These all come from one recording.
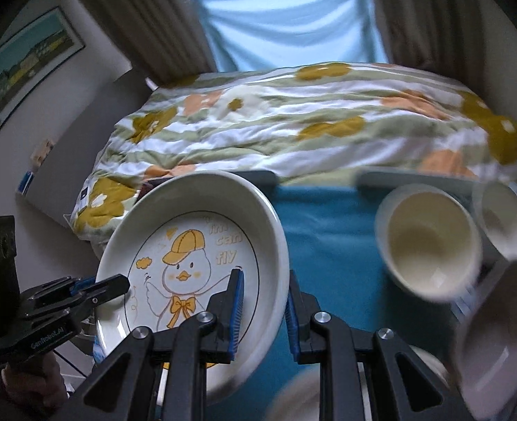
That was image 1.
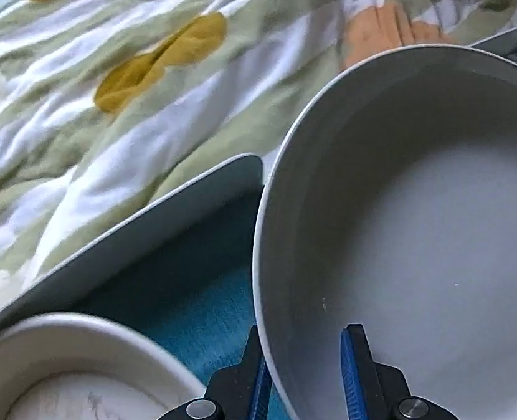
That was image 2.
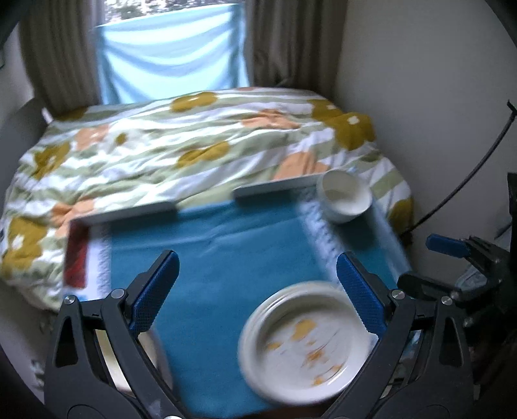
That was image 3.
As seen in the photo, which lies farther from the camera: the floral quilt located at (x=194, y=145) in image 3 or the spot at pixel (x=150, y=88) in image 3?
spot at pixel (x=150, y=88) in image 3
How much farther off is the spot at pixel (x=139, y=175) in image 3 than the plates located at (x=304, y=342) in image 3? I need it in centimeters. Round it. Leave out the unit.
44
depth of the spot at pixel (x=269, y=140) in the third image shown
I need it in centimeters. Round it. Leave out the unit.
76
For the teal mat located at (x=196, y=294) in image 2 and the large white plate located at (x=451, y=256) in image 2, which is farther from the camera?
teal mat
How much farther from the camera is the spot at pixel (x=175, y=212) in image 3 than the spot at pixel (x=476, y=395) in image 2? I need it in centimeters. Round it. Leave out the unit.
26
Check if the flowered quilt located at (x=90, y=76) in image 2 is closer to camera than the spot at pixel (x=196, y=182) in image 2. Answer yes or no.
no
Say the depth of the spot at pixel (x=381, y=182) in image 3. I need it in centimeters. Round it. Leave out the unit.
76
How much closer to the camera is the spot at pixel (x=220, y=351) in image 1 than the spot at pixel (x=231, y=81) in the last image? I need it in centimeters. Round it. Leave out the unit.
122
